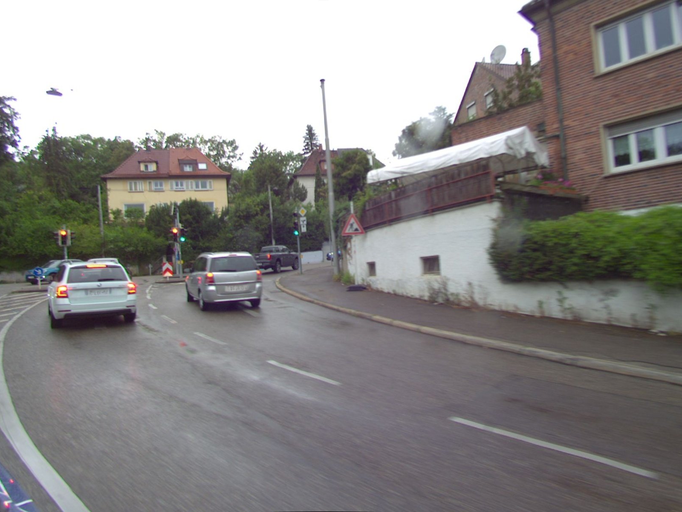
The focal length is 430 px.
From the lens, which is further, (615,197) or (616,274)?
(615,197)

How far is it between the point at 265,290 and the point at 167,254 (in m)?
41.6

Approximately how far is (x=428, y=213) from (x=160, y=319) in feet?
25.5

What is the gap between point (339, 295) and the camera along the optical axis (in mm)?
15545

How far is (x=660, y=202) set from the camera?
11.5 metres

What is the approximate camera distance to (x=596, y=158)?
12557 millimetres

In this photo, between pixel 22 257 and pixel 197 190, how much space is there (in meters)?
24.2

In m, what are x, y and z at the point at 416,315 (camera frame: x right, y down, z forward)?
(1.87, 1.43, 10.69)

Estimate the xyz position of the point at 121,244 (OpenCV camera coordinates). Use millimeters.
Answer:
(-22493, -1155, 42662)

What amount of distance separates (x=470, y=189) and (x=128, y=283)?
8110mm

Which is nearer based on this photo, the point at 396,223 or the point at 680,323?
the point at 680,323

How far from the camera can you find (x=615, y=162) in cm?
1241

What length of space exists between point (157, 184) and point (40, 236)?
17490 mm

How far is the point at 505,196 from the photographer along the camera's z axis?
10220 mm

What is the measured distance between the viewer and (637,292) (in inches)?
298

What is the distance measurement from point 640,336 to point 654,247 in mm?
1585

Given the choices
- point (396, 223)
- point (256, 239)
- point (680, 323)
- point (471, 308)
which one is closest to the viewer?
point (680, 323)

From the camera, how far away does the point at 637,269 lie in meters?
7.33

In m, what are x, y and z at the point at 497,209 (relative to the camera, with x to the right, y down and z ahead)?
(3.47, -1.00, 9.58)

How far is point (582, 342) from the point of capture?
7522mm

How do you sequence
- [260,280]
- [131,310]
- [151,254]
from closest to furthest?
1. [131,310]
2. [260,280]
3. [151,254]

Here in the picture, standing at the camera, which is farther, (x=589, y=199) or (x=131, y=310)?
(x=589, y=199)

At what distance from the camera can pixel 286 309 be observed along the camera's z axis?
1335cm
